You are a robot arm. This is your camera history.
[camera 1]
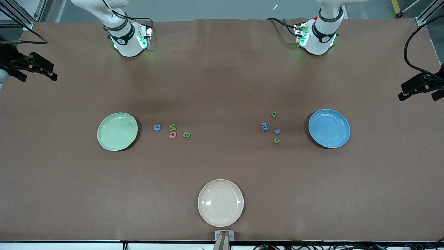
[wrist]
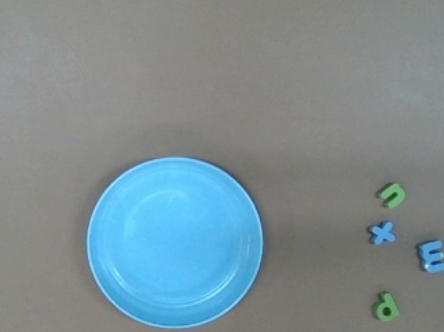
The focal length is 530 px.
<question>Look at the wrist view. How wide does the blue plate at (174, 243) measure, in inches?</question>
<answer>7.9 inches</answer>
